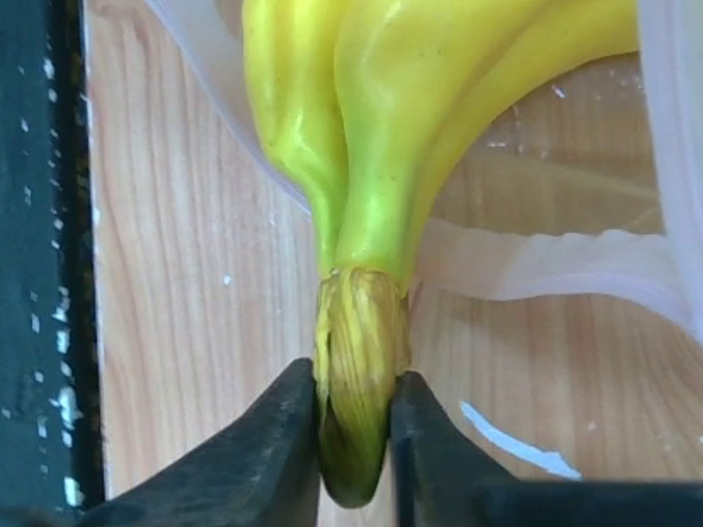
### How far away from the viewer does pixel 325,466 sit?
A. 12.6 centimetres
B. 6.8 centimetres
A

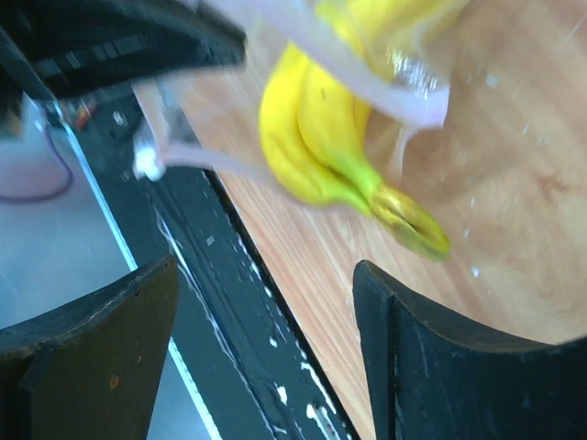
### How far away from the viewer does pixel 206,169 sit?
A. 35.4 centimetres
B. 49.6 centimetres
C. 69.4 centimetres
A

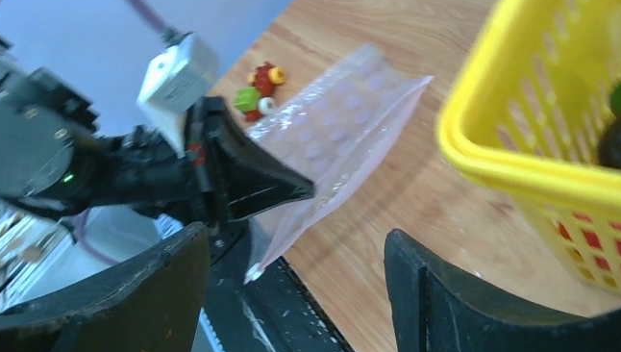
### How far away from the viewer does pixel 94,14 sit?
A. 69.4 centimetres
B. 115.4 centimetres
A

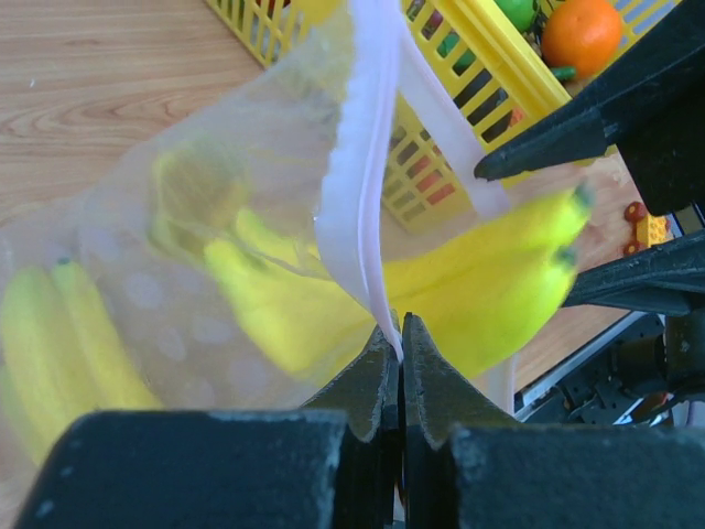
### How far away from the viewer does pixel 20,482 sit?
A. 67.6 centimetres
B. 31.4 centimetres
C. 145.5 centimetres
B

